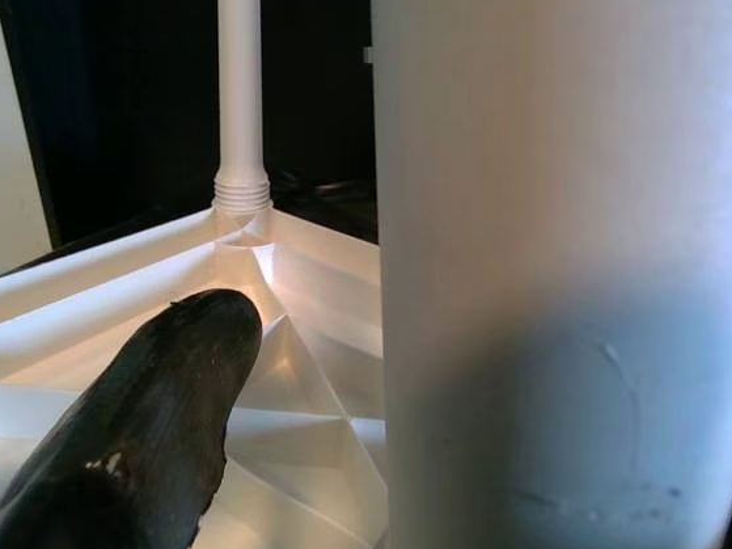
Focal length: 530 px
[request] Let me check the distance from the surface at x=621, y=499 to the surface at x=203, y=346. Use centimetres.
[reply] About 5.6 cm.
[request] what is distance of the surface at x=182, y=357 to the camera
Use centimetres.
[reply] About 7.2 cm.
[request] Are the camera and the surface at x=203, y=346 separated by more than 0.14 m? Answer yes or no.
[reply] No.
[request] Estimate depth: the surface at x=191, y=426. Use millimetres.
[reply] About 69 mm.
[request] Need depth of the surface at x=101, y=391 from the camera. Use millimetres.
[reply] About 67 mm.
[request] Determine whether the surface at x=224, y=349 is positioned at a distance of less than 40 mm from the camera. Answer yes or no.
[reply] No.
